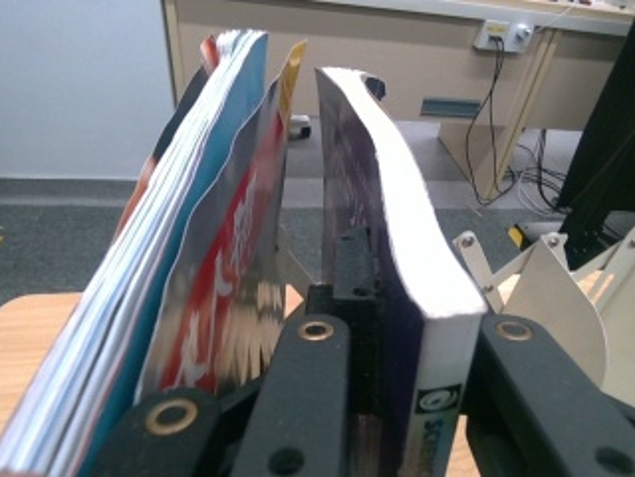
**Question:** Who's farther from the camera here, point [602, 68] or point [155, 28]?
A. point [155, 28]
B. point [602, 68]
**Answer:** B

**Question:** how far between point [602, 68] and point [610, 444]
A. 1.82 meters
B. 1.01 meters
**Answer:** A

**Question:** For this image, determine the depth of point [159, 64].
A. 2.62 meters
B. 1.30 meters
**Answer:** B

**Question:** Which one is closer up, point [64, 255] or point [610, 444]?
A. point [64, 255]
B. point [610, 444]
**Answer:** B

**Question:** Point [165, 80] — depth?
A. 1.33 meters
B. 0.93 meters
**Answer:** A

